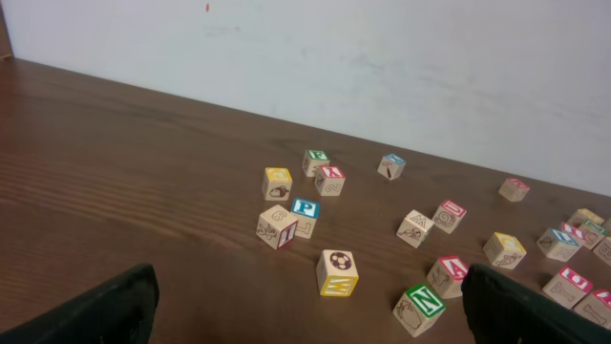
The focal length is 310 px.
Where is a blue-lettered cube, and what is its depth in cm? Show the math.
Pixel: (306, 208)
Opposite edges: (297, 235), (308, 200)
Apparent size = √((308 - 297)² + (235 - 200)²) = 37 px
Real size ≈ 4.1 cm
Distance = focal length · real size / apparent size = 310 · 4.1 / 37 = 34.4 cm
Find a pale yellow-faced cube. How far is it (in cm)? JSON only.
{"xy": [503, 248], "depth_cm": 37.0}
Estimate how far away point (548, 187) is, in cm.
64.1
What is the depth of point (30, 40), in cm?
54.7
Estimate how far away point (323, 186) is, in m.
0.42
